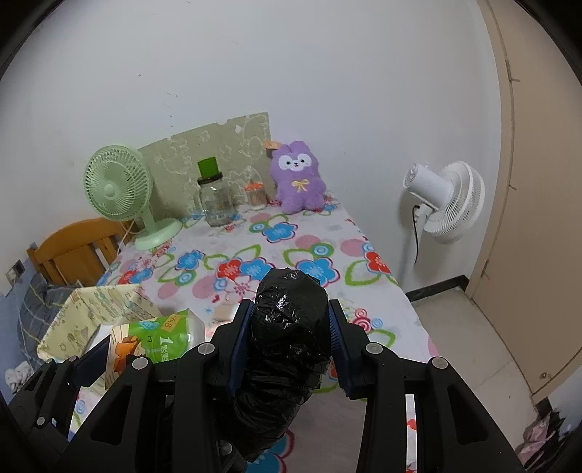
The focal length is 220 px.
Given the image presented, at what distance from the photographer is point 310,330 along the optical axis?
0.312ft

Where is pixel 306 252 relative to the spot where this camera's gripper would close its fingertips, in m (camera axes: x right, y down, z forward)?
(0.033, -0.030, 0.310)

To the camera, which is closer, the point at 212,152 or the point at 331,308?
the point at 331,308

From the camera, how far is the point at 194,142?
1.972 ft

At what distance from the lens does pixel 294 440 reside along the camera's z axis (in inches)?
6.51

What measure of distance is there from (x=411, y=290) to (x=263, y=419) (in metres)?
1.216

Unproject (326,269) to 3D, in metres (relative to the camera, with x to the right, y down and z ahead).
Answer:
(0.066, 0.035, 0.390)

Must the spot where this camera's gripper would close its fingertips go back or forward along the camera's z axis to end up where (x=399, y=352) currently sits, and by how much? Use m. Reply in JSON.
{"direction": "forward", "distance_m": 0.103}

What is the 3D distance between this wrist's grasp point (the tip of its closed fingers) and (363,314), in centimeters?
20.2

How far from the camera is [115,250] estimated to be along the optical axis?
28.35 inches

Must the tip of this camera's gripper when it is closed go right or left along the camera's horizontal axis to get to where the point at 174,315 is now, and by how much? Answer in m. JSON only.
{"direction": "left", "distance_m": 0.077}

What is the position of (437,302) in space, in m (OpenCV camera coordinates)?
(0.873, 0.312, 1.085)

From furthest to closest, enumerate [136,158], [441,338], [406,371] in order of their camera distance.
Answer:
[441,338]
[136,158]
[406,371]

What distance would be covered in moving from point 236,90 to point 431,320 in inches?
53.18

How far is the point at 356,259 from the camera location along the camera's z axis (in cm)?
40.0

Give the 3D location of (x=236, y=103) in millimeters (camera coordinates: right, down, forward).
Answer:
(-156, -436, 554)

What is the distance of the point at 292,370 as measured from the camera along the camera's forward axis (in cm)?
9.4

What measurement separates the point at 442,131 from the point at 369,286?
29.65 inches

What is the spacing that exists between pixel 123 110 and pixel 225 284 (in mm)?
689

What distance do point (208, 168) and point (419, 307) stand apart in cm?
123.0

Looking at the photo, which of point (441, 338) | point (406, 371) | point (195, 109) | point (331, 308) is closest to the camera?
point (406, 371)

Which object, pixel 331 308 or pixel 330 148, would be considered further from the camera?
pixel 330 148

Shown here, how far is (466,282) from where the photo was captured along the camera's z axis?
1.062m

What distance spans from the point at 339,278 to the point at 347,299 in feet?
0.159

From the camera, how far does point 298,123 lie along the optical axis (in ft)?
1.998

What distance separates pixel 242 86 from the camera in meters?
0.525

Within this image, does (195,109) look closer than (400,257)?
Yes
